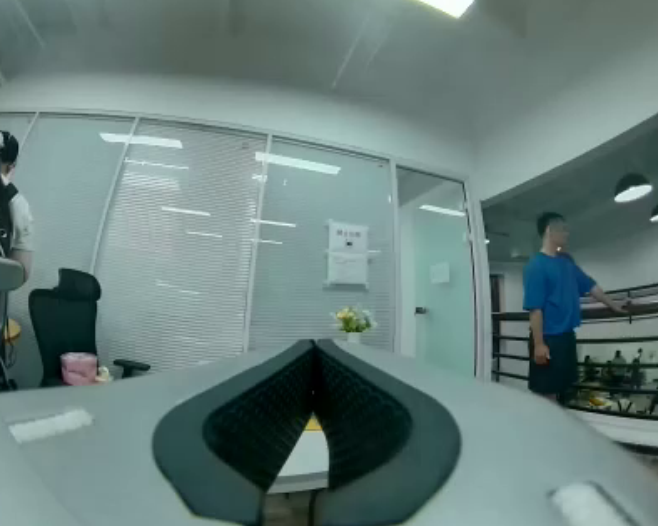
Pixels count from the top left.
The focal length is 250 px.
What's the distance to point (166, 358) from the camera position? Measure in metres. Use a full sentence.
Looking through the camera, point (166, 358) is about 1.41 m away.
What's the distance to point (501, 279) from the camera position? Measure in metres. Use a full sentence.
Looking through the camera, point (501, 279) is about 3.84 m away.
What's the distance to point (428, 186) from the camera position? Measure in metres. Use a full sentence.
Looking through the camera, point (428, 186) is about 2.26 m away.
What's the distance to point (269, 106) from the camera position? Measure in metres. Use a full sentence.
Looking through the camera, point (269, 106) is about 1.76 m away.
What's the distance to point (329, 112) from the camera position? Measure in metres. Use a full sentence.
Looking through the camera, point (329, 112) is about 1.92 m away.
What's the distance to point (430, 283) from the camera position? Measure in metres. Use a full sentence.
Looking through the camera, point (430, 283) is about 2.18 m away.
Work out how far point (515, 112) is from the camera's viewpoint. Measure in metres. Use a full sentence.
Measured from the camera, point (515, 112) is 1.82 m away.
how far is it point (329, 112) to point (428, 186)
Measure in metres. Use a full sentence.
Point (428, 186) lies at a distance from point (329, 112) of about 1.16 m.
